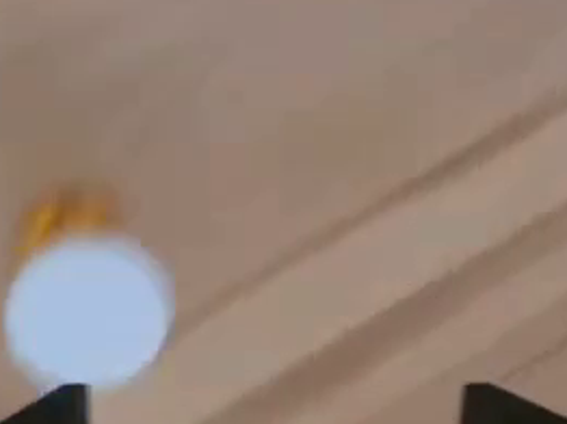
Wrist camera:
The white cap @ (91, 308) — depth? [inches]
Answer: approx. 7.7 inches
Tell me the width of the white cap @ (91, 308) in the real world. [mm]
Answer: approx. 47 millimetres
